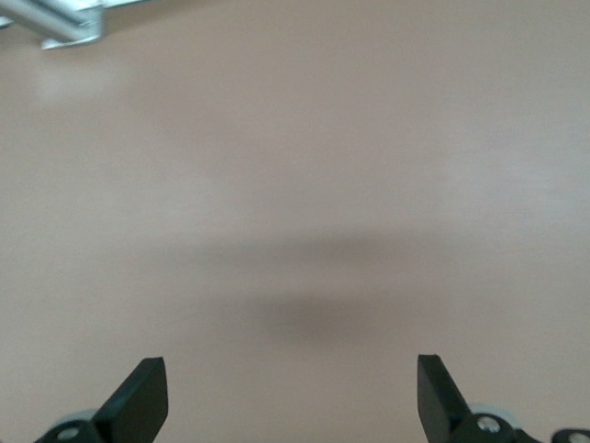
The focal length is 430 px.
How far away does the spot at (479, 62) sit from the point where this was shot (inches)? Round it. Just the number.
15
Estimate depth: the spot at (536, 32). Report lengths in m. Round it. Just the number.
0.37
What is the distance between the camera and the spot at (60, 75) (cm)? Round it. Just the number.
56
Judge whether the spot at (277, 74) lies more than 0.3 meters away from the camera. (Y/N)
Y.
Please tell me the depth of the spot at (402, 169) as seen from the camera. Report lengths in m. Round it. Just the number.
0.42
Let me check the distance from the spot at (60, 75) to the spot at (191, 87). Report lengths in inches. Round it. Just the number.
8
